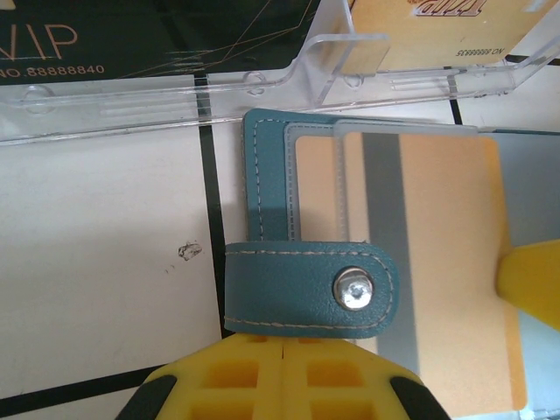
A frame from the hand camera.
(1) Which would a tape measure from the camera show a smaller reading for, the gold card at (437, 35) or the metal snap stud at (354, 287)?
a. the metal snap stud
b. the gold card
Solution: a
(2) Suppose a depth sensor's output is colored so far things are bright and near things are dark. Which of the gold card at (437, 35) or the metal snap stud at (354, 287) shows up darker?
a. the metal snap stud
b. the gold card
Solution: a
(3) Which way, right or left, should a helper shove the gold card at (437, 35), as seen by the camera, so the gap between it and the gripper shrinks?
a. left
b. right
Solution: a
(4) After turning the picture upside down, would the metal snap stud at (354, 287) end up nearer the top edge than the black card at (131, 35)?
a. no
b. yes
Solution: b
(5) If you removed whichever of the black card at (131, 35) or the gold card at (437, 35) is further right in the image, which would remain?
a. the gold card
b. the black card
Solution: b
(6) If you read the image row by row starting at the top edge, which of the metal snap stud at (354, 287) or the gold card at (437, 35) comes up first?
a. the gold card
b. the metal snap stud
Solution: a
